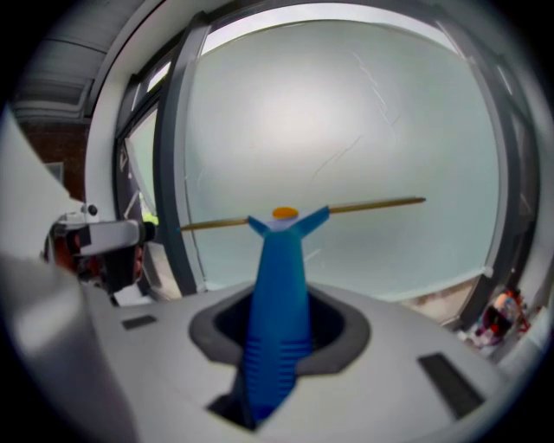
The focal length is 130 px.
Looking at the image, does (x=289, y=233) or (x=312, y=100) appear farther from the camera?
(x=312, y=100)

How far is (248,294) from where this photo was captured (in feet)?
0.26

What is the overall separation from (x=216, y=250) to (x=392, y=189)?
691 millimetres

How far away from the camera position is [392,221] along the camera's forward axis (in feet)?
1.10

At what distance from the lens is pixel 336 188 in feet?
1.19

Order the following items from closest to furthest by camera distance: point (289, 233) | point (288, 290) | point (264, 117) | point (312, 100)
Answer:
point (288, 290)
point (289, 233)
point (312, 100)
point (264, 117)

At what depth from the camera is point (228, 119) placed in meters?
0.40

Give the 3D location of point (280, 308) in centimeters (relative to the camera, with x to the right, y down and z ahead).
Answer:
(0.1, 5.2, 6.5)

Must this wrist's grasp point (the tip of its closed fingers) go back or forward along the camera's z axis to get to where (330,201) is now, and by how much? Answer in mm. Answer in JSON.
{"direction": "forward", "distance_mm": 268}

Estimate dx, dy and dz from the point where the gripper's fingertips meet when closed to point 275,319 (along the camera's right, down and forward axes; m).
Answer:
(0.005, 0.004, -0.045)

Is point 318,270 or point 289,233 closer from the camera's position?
point 289,233

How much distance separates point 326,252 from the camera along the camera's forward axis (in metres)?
0.41

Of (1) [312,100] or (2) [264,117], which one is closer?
(1) [312,100]

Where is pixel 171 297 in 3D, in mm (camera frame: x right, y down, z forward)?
(-983, 726, 869)

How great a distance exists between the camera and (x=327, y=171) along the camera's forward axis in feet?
1.18

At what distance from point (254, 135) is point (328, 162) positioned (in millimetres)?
259

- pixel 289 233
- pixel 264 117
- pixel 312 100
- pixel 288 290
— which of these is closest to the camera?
pixel 288 290

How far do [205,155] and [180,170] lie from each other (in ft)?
0.48

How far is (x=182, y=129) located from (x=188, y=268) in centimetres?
64.5

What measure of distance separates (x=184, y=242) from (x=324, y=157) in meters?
0.65

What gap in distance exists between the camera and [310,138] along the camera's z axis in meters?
0.35

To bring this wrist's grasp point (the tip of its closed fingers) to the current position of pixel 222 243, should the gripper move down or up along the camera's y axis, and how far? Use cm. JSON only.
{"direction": "down", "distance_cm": 5.5}

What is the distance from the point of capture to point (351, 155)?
0.33 m

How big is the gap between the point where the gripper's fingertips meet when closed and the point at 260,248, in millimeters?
370

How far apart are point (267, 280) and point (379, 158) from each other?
441 mm

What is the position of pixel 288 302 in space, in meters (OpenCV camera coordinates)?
(0.005, 0.049, 0.067)

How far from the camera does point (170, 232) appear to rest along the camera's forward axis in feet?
1.45
